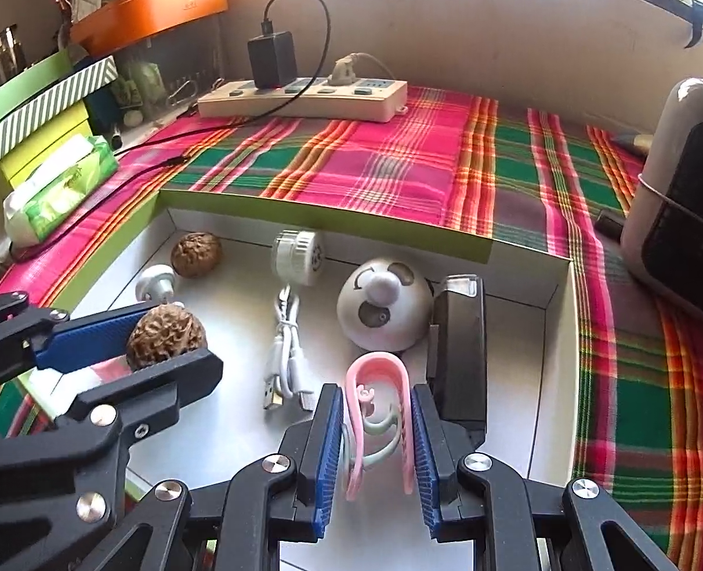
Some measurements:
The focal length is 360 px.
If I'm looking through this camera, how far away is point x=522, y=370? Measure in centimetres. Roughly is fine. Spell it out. fourteen centimetres
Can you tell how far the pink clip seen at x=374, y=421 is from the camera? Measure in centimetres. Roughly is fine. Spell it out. eleven centimetres
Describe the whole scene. A shallow box with a white interior and green rim sits on a bright plaid cloth, holding walnuts, a bundled white cable, a round white object with a face-like design and a black rectangular item. Black grippers with blue pads reach in from the bottom and left, with a pink curved clip between the jaws in front. Behind the box are a power strip with a plugged-in adapter, a green package and some stacked boxes.
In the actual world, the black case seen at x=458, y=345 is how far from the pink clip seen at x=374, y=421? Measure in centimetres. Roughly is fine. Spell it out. four centimetres
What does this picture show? Black robotic grippers with blue pads reach into a shallow open box of small objects, one holding a pink clip-like item and another at a walnut, on a table with a colourful plaid cloth.
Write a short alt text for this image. Robotic grippers handling small items in an open box on a plaid tablecloth.
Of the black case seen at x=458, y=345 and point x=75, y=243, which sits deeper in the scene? point x=75, y=243
